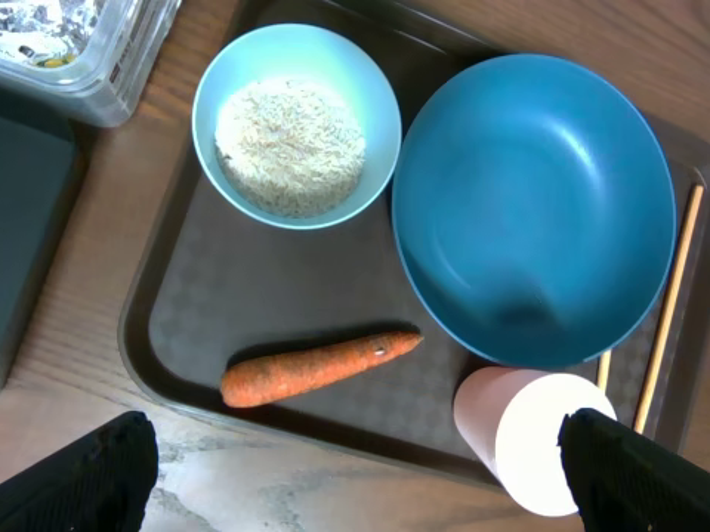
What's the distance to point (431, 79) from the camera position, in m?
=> Point (431, 79) has a depth from the camera of 0.343 meters.
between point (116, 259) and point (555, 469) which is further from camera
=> Between point (116, 259) and point (555, 469), the object deeper in the scene is point (116, 259).
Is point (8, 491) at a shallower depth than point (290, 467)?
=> yes
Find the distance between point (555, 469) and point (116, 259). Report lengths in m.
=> The direct distance between point (555, 469) and point (116, 259) works out to 0.283 meters.
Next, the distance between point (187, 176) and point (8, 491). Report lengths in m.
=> Straight-line distance, point (187, 176) to point (8, 491): 0.265 meters.
